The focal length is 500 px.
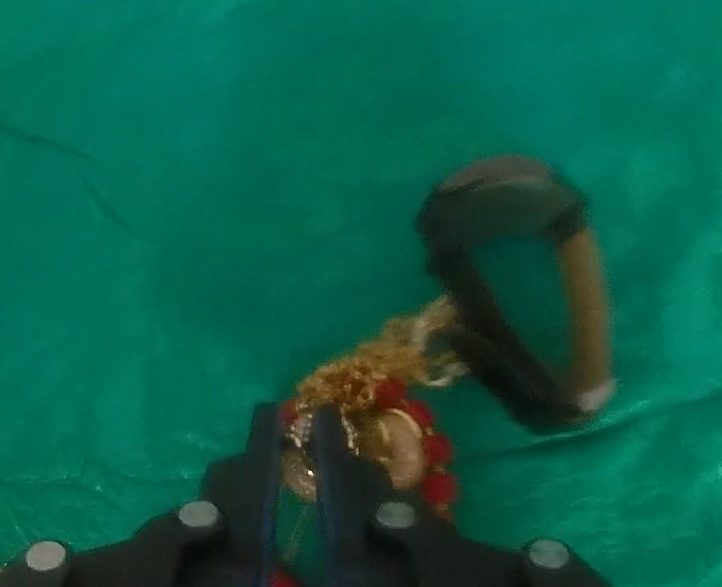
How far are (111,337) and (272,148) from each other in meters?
0.09

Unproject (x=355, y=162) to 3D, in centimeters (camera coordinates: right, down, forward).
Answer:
(-0.1, -4.6, 17.1)

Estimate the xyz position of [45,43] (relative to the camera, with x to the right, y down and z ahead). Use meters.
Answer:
(-0.208, -0.171, 0.254)

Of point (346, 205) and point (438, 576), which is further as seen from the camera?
point (346, 205)

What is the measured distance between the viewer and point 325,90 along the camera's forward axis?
18.6cm

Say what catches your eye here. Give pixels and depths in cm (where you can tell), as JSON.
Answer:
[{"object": "red bead bracelet", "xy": [432, 454]}, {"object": "black watch", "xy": [513, 284], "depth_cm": 14.6}]

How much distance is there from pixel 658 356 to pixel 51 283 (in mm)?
223

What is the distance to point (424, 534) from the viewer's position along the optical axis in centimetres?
7.5

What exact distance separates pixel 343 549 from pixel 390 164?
5.02 inches

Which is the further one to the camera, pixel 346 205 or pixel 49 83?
pixel 49 83

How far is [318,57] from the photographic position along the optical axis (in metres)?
0.19

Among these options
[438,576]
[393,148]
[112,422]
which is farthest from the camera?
[393,148]

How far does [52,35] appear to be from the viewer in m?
0.26

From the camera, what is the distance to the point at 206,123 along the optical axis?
0.628 feet

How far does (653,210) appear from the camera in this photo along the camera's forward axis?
144 millimetres

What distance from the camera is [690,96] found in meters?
0.16

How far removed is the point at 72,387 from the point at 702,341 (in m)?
0.21

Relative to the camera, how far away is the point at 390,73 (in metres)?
0.18
